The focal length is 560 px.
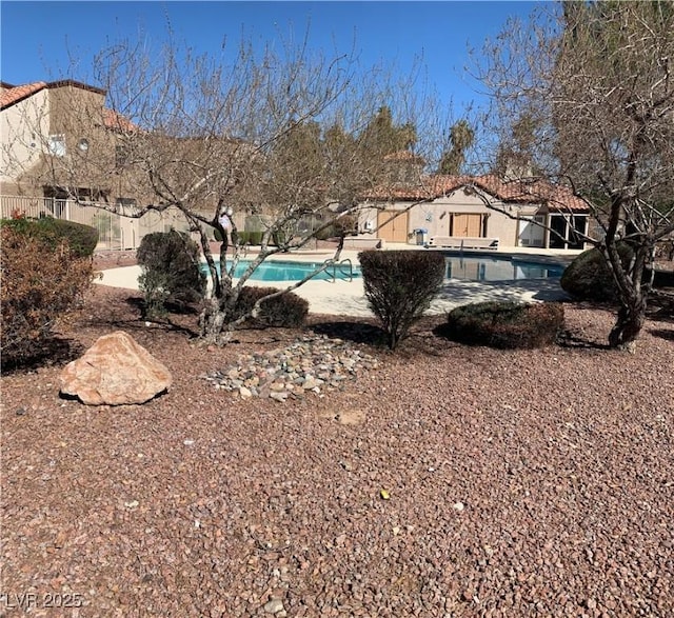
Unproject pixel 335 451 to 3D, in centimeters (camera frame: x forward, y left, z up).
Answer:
(423, 1, -107)

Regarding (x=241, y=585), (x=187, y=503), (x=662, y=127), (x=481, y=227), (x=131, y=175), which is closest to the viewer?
(x=241, y=585)

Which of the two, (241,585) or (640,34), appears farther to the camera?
(640,34)

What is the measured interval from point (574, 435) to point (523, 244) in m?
32.8

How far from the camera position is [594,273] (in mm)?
10805

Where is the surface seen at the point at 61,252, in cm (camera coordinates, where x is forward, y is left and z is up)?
(546, 267, 55)

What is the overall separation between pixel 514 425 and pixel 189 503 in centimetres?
280

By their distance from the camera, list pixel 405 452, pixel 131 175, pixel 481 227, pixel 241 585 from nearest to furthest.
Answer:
pixel 241 585
pixel 405 452
pixel 131 175
pixel 481 227

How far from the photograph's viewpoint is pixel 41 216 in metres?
19.7

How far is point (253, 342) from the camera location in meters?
7.29

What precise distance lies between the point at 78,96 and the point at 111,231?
1797 cm

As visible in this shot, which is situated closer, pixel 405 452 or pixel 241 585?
pixel 241 585

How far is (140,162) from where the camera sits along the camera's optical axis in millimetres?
5789

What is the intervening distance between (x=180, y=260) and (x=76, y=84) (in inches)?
124

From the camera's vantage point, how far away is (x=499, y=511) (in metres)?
3.46

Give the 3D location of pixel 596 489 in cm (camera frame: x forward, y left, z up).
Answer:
(376, -174, -120)

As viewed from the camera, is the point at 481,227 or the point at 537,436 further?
the point at 481,227

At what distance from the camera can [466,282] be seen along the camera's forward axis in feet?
52.6

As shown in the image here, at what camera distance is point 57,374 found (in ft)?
18.1

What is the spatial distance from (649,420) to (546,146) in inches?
130

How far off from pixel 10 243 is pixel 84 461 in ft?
8.62

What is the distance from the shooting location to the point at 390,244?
34.0 meters

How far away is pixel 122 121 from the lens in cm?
588
